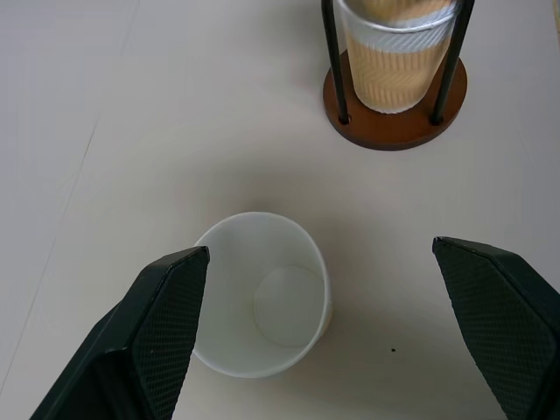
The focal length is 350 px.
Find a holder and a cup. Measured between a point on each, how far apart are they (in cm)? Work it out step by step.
Holder: pixel (370, 129), depth ≈ 24.8 cm
Cup: pixel (265, 312), depth ≈ 22.7 cm
Difference across the image ≈ 14.7 cm
Depth difference = 24.8 − 22.7 = 2.1 cm
Straight-line distance = √(difference across the image² + depth difference²) = √(14.7² + 2.1²) = 14.8 cm
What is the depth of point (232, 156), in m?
0.279
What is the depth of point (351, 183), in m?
0.248
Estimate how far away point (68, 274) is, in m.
0.289
